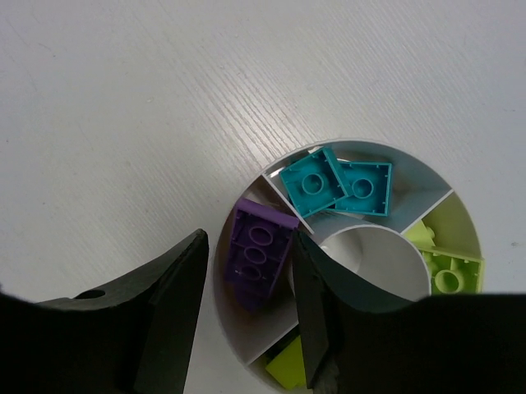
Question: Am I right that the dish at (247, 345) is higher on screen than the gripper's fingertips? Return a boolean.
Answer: False.

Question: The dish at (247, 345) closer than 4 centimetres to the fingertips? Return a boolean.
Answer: false

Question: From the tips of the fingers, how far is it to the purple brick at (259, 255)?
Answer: Around 0.018 metres to the purple brick at (259, 255).

